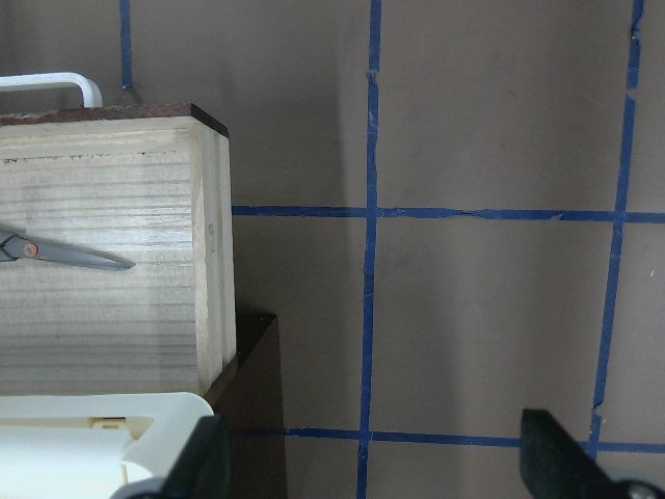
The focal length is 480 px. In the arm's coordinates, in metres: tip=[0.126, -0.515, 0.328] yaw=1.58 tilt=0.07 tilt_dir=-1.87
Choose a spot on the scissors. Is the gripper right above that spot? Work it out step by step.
Scissors: pixel (15, 246)
Going straight down, the gripper lands at: (370, 276)
Gap right in the image ~ -0.285 m
Gap up in the image ~ 0.047 m
Image right, in the arm's axes = (cos(yaw), sin(yaw)) = (cos(1.58), sin(1.58)) = (-0.009, 1.000)
Image up, in the arm's axes = (-sin(yaw), cos(yaw)) = (-1.000, -0.009)
Move = gap right * image right + gap up * image up = -0.285 * (-0.009, 1.000) + 0.047 * (-1.000, -0.009) = (-0.044, -0.285) m
Goal = tip + move = (0.126, -0.515) + (-0.044, -0.285) = (0.082, -0.800) m
Distance to move = sqrt((-0.044)**2 + (-0.285)**2) = 0.288 m
Lined up (within 0.02 m)? 0.288 >= 0.02, so no
